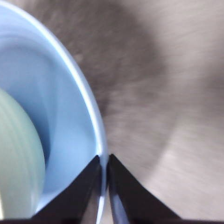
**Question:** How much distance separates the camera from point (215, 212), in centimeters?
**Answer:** 14.7 centimeters

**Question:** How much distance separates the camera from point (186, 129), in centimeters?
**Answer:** 15.0 centimeters

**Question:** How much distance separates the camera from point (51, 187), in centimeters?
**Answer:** 16.6 centimeters

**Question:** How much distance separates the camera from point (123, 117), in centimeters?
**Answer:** 16.9 centimeters

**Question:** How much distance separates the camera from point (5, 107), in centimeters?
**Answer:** 12.5 centimeters

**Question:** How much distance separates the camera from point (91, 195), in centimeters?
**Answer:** 8.4 centimeters

